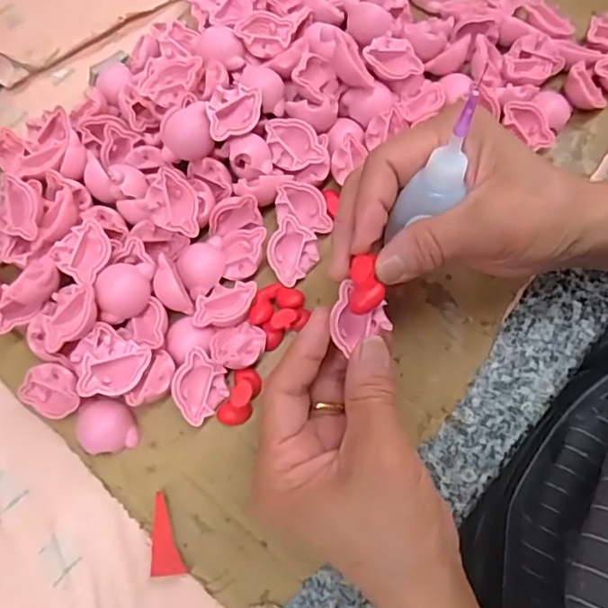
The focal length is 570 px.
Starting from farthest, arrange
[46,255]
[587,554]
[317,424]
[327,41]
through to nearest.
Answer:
[327,41]
[46,255]
[317,424]
[587,554]

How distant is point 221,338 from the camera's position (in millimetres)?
304

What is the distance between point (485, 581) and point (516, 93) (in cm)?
30.2

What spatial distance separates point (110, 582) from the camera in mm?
278

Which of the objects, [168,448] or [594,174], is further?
[594,174]

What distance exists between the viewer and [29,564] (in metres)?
0.283

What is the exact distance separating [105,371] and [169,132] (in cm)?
13.4

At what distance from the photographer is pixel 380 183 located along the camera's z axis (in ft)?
0.814

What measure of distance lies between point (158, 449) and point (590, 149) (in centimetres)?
31.1

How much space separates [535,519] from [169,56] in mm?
337

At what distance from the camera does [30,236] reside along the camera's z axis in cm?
30.8

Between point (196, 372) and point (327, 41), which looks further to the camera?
point (327, 41)

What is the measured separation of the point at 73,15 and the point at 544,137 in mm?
325

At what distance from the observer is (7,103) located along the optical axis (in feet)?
1.230

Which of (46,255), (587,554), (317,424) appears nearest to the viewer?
(587,554)

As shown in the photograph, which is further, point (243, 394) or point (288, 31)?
point (288, 31)

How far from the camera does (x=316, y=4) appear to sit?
0.361m

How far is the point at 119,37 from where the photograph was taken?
391mm

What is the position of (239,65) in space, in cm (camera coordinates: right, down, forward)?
(-3.8, -14.2, 33.9)

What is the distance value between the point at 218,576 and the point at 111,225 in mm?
191

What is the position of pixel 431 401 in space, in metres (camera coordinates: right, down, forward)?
(0.068, 0.052, 0.304)

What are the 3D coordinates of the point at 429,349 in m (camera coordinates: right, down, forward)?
(0.069, 0.025, 0.312)

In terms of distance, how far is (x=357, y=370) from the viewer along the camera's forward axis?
250 millimetres
